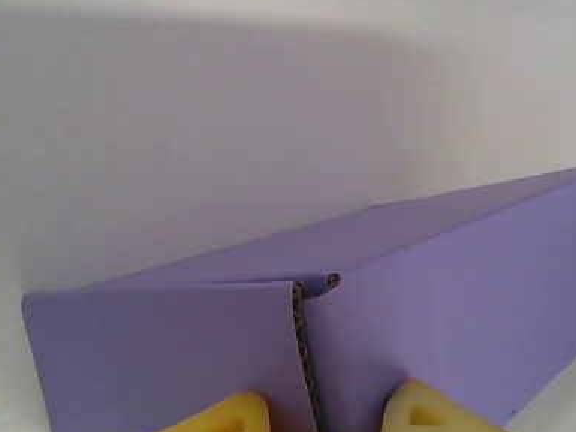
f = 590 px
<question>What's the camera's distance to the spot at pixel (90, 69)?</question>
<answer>6.6 inches</answer>
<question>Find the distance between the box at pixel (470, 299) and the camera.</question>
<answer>4.3 inches</answer>
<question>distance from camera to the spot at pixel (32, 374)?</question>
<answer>6.0 inches</answer>
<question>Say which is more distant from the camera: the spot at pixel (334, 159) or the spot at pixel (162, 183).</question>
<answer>the spot at pixel (334, 159)</answer>
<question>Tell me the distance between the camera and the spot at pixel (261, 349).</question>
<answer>3.5 inches</answer>
